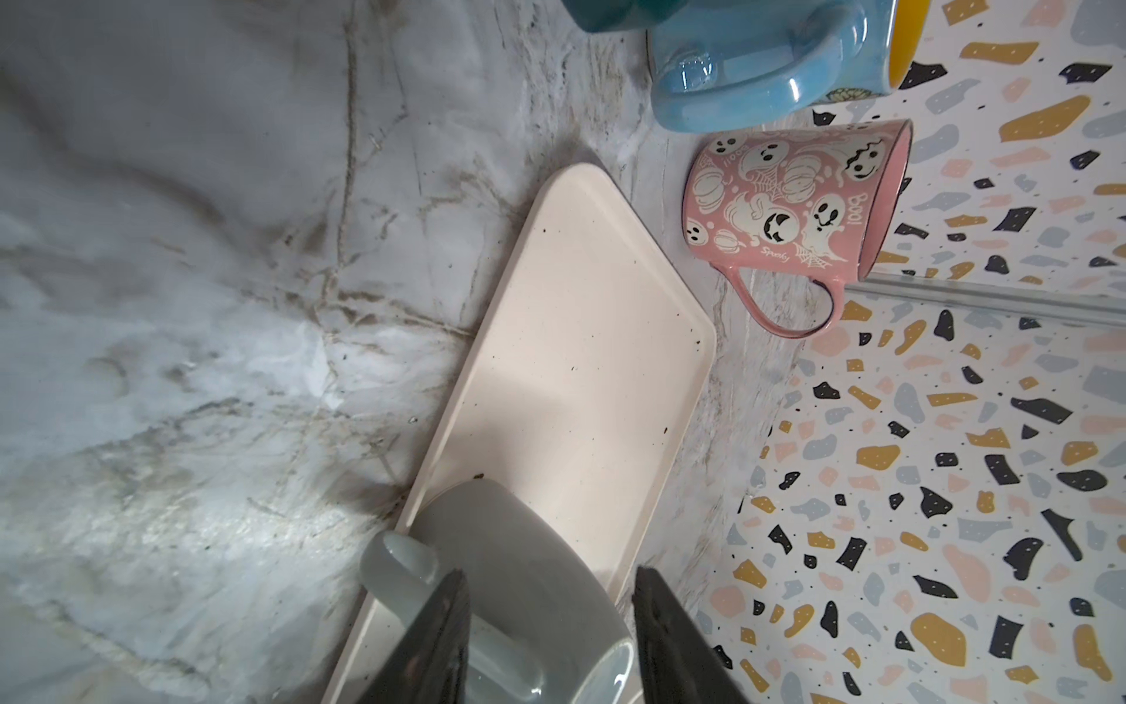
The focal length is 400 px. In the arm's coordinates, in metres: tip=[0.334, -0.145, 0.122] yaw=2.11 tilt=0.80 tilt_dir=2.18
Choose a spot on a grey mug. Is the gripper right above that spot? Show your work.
Grey mug: at (524, 549)
Spot straight below the gripper: (358, 419)
Offset right in the image ~ 0.040 m
Offset up in the image ~ -0.056 m
Image right, in the arm's axes = (cos(yaw), sin(yaw)) = (cos(2.11), sin(2.11)) = (-0.513, 0.858)
Image up, in the arm's axes = (-sin(yaw), cos(yaw)) = (-0.858, -0.513)
Move = offset right * image right + offset up * image up = 0.040 * (-0.513, 0.858) + (-0.056) * (-0.858, -0.513) = (0.028, 0.063) m
Goal = tip + move = (0.334, -0.145) + (0.028, 0.063) = (0.362, -0.082) m
Distance to move = sqrt(0.028**2 + 0.063**2) = 0.069 m
Lined up (within 0.02 m)? 0.069 >= 0.02, so no
